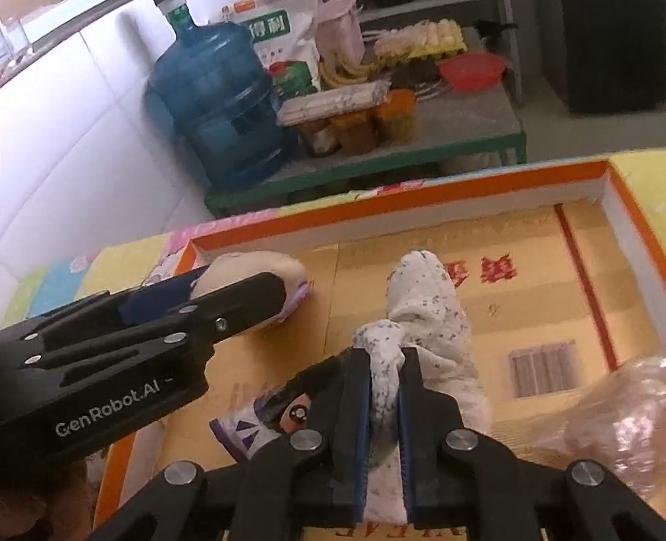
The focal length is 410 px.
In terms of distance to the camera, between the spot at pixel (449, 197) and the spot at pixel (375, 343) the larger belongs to the spot at pixel (449, 197).
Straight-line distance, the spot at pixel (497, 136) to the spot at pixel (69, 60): 36.1 inches.
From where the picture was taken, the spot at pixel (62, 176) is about 24.6 inches away.
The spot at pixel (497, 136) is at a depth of 30.4 inches.
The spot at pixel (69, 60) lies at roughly 24.3 inches from the camera.
